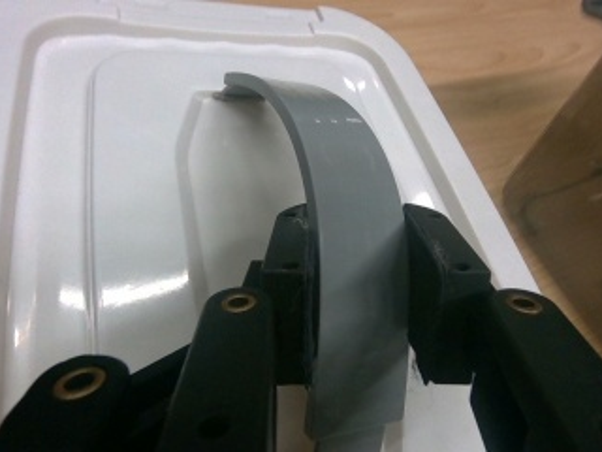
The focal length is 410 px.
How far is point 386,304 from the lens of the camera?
90 millimetres

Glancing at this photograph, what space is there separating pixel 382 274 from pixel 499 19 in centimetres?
35.3

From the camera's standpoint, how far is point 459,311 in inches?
2.99

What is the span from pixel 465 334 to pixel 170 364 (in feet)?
0.180

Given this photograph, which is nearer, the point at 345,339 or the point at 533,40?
the point at 345,339

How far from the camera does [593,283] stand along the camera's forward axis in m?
0.204

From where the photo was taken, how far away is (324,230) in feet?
0.285

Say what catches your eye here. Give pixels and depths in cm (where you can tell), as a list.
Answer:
- grey arched handle (348, 189): 9.3 cm
- lid (53, 189)

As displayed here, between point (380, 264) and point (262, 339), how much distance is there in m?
0.037

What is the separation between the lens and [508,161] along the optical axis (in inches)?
10.18

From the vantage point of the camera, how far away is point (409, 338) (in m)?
0.091

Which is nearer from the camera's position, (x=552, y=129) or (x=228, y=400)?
(x=228, y=400)

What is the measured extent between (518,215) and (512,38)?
18.6 centimetres

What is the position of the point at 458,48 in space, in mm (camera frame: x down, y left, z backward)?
(-139, -123, -312)

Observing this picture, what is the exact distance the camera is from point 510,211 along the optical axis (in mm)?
238

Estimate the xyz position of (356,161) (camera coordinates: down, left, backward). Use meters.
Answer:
(-0.016, -0.013, -0.098)

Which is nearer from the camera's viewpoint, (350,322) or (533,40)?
(350,322)

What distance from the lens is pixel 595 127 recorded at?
0.185m
